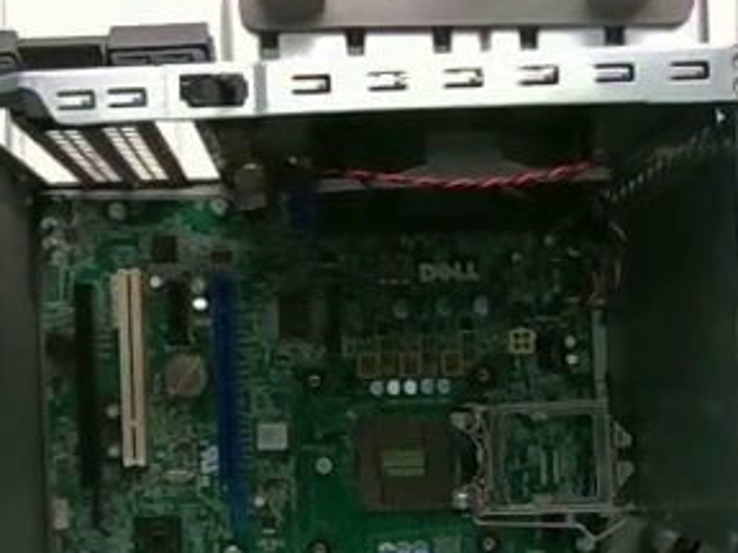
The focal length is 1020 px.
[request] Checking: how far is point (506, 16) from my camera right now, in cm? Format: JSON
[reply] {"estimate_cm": 48.2}
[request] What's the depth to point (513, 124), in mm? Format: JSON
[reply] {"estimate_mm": 314}
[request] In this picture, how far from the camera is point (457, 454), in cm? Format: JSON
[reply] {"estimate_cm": 44.6}
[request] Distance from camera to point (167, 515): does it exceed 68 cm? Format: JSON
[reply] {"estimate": false}
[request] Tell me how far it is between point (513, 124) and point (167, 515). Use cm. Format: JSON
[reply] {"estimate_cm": 23.4}
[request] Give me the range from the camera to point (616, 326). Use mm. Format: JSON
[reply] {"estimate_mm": 447}
